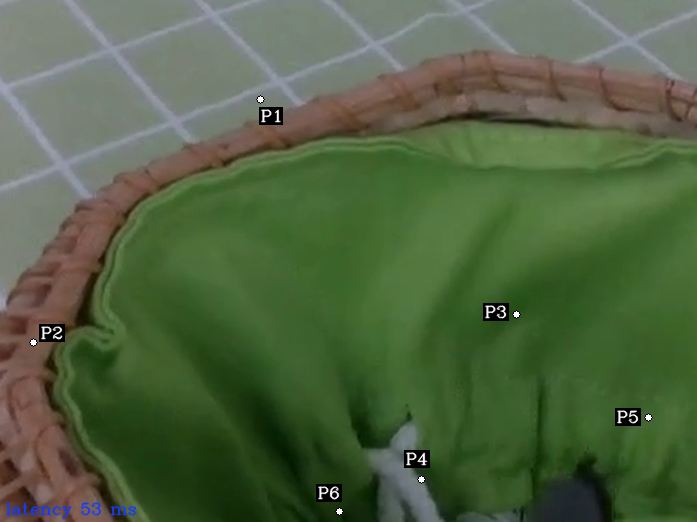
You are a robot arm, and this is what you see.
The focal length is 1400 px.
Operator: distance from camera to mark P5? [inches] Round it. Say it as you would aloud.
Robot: twelve inches
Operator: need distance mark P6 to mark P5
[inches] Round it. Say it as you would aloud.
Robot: three inches
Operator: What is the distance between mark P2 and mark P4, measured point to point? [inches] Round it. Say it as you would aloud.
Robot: four inches
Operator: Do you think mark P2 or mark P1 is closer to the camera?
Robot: mark P2
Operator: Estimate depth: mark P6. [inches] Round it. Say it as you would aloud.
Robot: twelve inches
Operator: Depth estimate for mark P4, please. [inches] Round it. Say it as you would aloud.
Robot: twelve inches
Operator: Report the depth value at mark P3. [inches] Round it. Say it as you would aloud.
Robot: eleven inches
